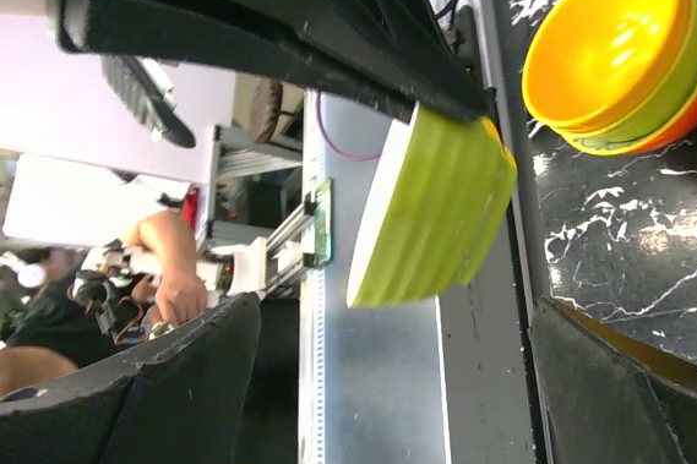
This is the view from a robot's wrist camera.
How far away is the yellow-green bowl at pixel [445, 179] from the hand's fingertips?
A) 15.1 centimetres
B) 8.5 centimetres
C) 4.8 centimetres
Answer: C)
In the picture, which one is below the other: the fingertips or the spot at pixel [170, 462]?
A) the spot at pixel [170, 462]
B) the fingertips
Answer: A)
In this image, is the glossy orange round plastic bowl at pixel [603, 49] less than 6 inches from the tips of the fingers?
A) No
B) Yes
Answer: A)
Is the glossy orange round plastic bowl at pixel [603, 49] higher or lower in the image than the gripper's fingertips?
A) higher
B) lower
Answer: A)
